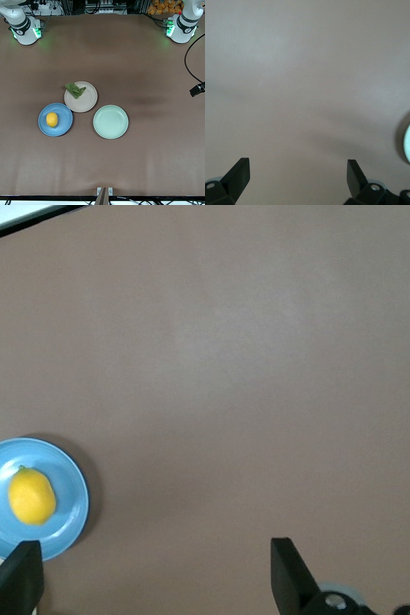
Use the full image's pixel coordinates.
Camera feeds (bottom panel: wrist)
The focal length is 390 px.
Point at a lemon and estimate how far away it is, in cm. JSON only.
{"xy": [31, 493], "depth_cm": 56.3}
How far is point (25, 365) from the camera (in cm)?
61.8
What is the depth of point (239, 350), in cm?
61.2
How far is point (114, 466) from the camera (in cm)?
62.4
